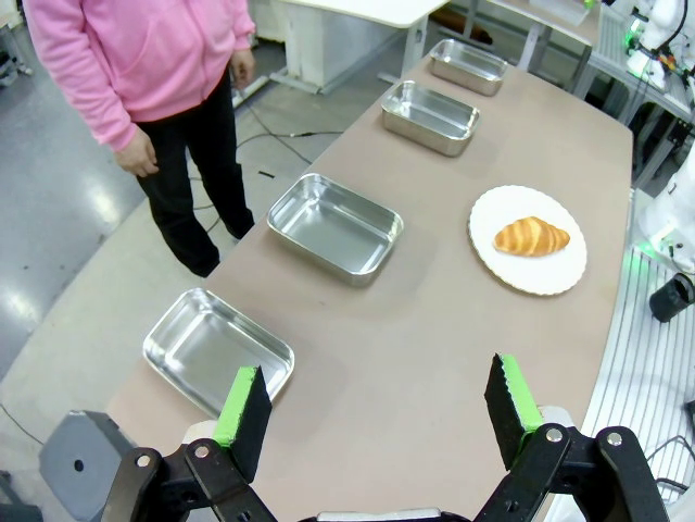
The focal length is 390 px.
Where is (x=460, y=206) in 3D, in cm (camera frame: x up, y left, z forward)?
(10.7, -20.0, 67.1)

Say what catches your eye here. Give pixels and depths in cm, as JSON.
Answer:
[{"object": "grey floor", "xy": [65, 273], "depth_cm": 155.4}]

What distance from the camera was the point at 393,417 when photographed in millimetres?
486

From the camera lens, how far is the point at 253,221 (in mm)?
1614

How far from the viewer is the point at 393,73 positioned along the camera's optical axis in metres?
2.36

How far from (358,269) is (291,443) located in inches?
10.57

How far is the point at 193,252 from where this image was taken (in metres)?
1.37

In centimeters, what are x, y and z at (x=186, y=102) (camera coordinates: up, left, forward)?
(38.7, 38.1, 82.3)

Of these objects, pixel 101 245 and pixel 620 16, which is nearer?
pixel 101 245

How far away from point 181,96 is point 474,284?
2.398ft

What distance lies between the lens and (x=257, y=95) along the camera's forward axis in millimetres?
2175

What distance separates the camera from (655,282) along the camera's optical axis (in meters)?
0.78

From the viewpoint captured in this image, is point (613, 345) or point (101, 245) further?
point (101, 245)

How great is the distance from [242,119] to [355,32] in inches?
34.00

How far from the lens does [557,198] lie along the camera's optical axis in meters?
0.69

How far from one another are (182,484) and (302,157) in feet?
6.41

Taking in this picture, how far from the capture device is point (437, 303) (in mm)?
573

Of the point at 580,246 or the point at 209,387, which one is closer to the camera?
the point at 209,387
